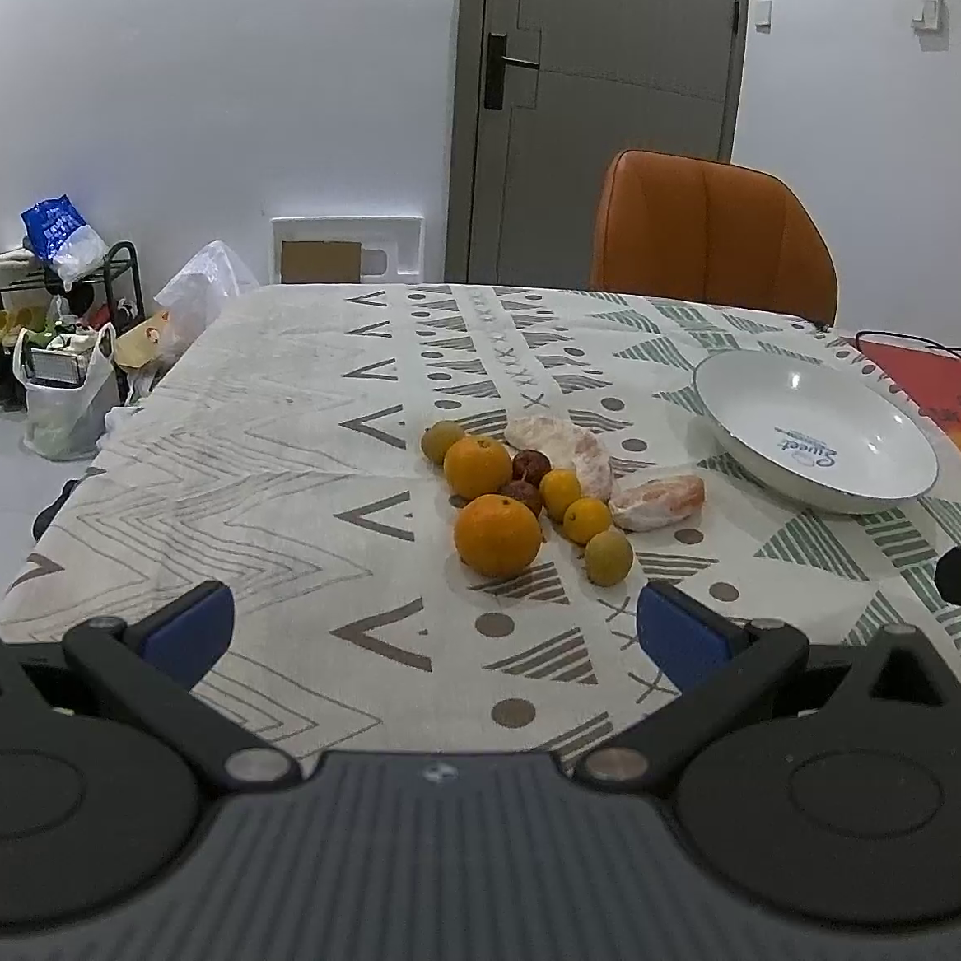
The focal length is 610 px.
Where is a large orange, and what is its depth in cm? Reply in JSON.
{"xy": [496, 531], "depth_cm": 29.0}
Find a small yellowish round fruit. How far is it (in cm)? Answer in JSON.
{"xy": [610, 557], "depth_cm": 29.4}
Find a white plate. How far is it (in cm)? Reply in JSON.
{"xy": [812, 431], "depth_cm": 43.0}
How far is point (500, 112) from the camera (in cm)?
159.7
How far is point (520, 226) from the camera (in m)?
1.783
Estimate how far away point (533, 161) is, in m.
1.681
